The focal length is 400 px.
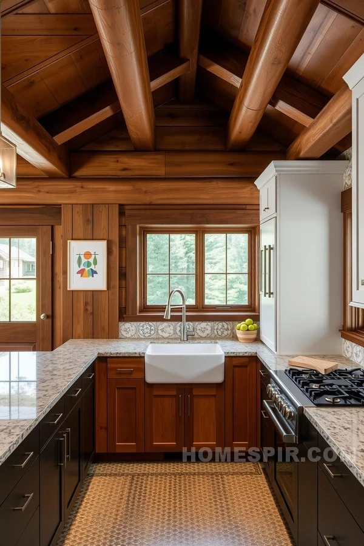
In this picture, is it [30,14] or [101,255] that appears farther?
[101,255]

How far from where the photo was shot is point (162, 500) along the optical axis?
258cm

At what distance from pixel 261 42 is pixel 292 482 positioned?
84.7 inches

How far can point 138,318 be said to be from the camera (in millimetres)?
3605

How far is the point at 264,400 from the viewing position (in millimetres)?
2588

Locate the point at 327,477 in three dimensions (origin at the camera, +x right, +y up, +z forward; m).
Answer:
(0.58, -0.82, 1.58)

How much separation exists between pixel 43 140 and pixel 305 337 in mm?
2328

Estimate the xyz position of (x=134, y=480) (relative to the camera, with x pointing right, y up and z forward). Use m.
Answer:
(-0.34, -1.48, 2.84)

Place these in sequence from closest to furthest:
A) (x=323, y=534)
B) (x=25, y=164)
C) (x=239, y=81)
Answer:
(x=323, y=534) → (x=239, y=81) → (x=25, y=164)

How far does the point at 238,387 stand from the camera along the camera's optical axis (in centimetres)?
305

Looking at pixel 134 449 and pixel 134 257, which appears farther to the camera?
pixel 134 257

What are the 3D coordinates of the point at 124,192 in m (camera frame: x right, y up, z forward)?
(-0.51, 0.72, 3.56)

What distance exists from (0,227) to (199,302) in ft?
6.38

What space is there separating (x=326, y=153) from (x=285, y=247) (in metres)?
1.03

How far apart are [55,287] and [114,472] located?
1665 mm

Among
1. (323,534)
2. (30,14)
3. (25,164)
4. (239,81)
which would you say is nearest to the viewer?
(323,534)

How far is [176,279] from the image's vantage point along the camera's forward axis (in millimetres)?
3760

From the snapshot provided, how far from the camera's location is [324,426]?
5.21 feet

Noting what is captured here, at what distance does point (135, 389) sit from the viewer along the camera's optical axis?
10.0ft

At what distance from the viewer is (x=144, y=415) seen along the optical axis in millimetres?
3047

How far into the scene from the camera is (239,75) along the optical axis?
2598 millimetres

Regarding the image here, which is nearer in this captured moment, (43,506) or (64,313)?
(43,506)

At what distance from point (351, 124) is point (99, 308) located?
2.45 metres
